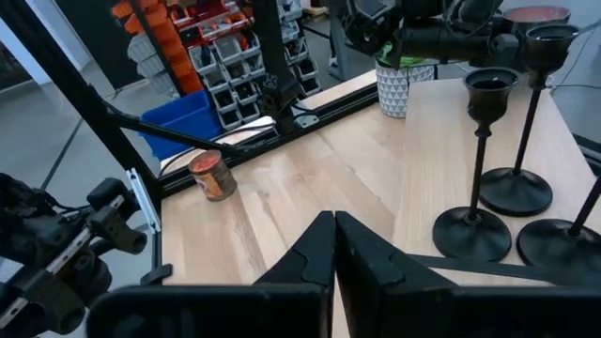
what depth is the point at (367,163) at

~664 mm

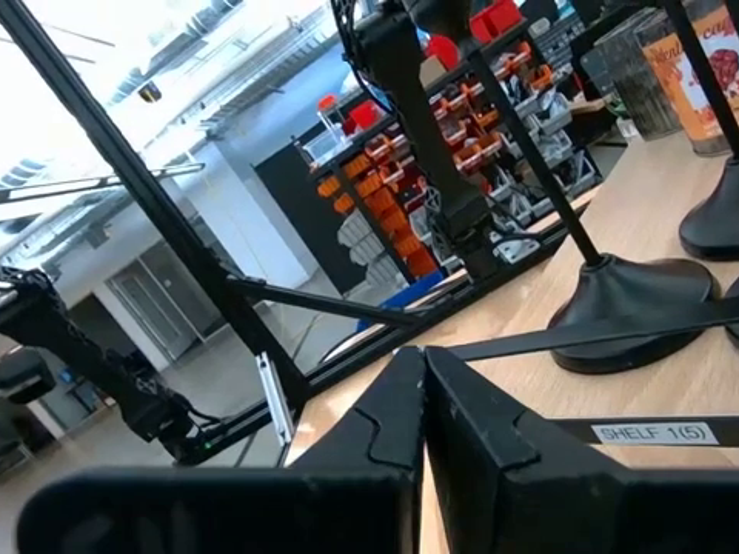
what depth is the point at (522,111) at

~2451 mm

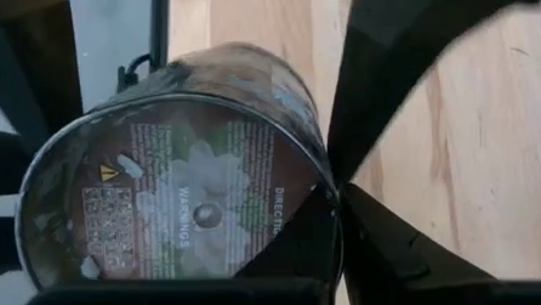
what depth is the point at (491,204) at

~258 mm

